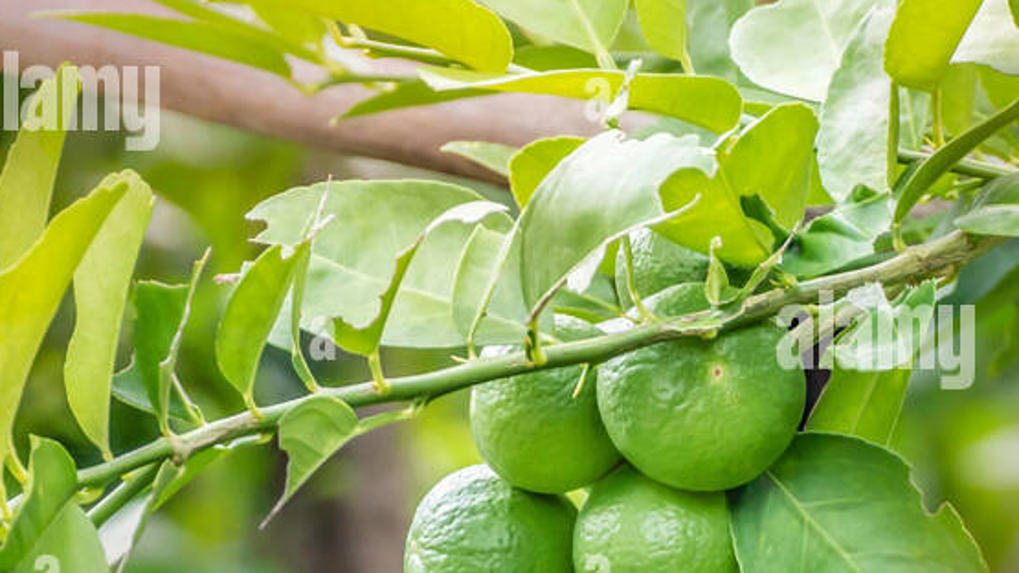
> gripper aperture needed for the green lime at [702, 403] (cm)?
roughly 3.8 cm
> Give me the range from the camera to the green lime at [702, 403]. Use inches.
About 17.5 in.
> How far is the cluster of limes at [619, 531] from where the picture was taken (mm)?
The camera is 453 mm from the cluster of limes at [619, 531].
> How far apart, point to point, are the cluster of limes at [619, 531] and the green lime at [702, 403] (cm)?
approx 2.9 cm
